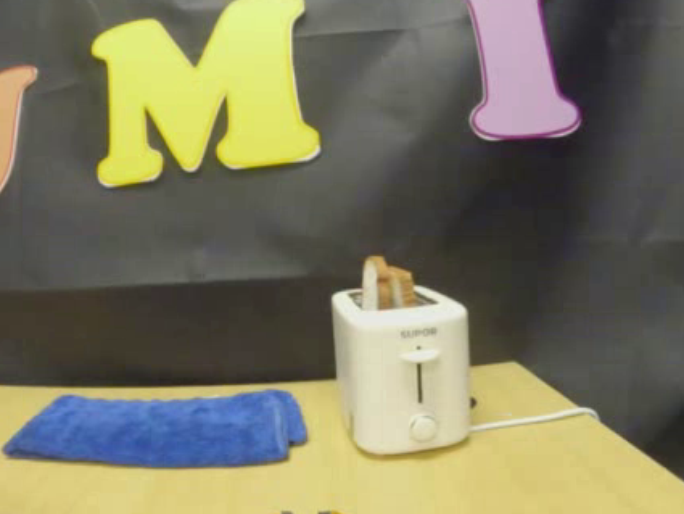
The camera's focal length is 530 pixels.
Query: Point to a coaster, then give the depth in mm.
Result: This photo doesn't show any coaster.
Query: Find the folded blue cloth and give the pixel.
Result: (153, 427)
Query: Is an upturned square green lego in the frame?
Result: no
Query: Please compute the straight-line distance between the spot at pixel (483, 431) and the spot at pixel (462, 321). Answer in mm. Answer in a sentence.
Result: The distance separating the spot at pixel (483, 431) and the spot at pixel (462, 321) is roughly 143 mm.
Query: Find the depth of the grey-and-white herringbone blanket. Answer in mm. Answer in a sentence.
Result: No grey-and-white herringbone blanket in view, so I can't say.
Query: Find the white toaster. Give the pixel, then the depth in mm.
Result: (401, 371), 472 mm
